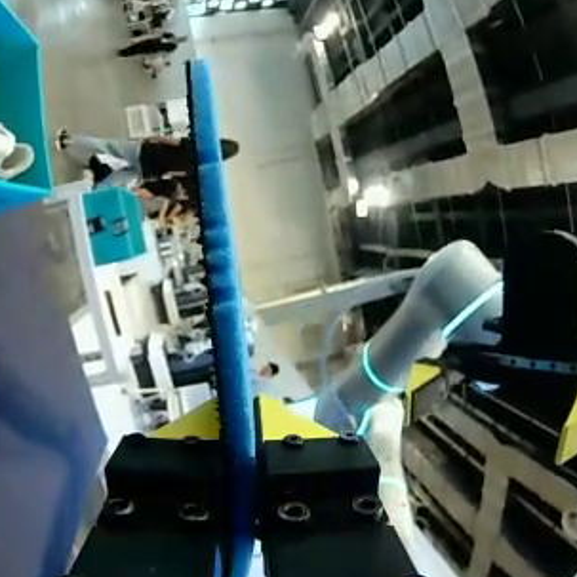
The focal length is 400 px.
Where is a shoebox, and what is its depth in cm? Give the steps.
Location: (111, 208)
Opposite edges: (108, 188), (123, 259)
Span in the image = √((123 − 108)² + (259 − 188)²) = 73 px
Physical span ≈ 28.0 cm
Depth = focal length × physical span ÷ span in the image = 400 × 28.0 ÷ 73 = 153.4 cm
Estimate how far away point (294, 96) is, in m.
8.530
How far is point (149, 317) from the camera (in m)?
4.974
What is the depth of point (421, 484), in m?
6.965
